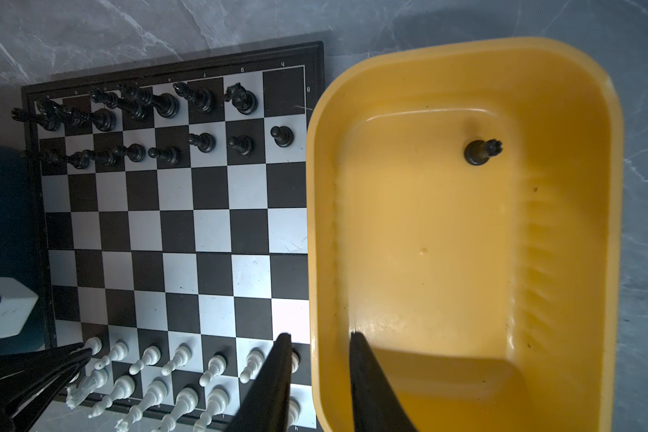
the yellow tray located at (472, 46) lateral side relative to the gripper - right
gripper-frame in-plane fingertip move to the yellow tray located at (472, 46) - right 84 mm, then up 98 mm
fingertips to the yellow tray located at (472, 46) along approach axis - 93 mm
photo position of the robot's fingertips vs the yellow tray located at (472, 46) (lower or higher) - lower
